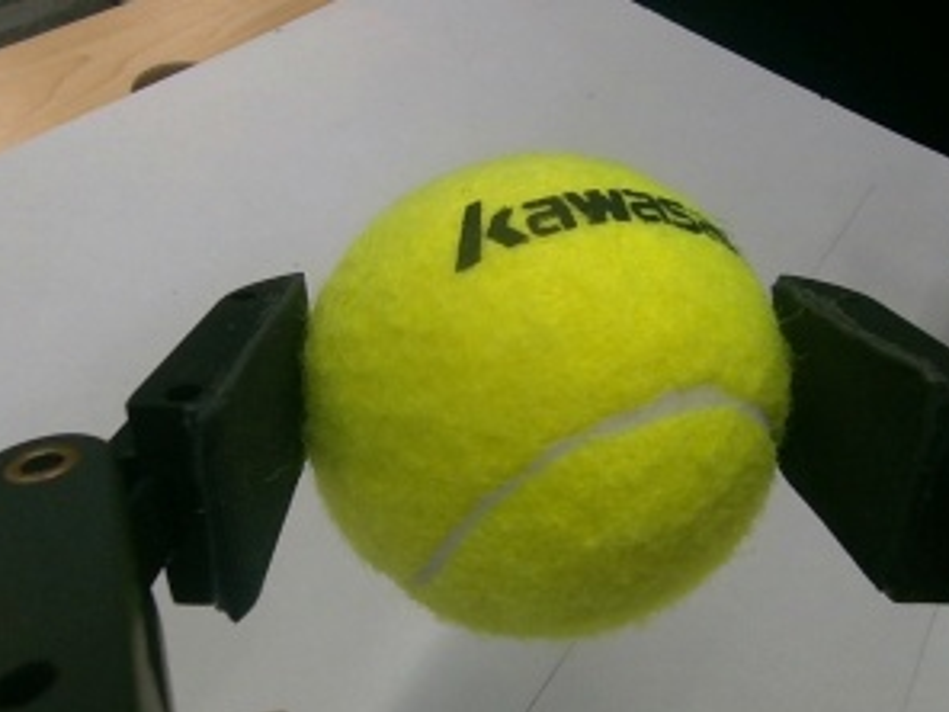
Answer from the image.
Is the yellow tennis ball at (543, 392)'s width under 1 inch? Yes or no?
No.
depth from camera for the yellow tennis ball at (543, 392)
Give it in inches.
2.5 inches.
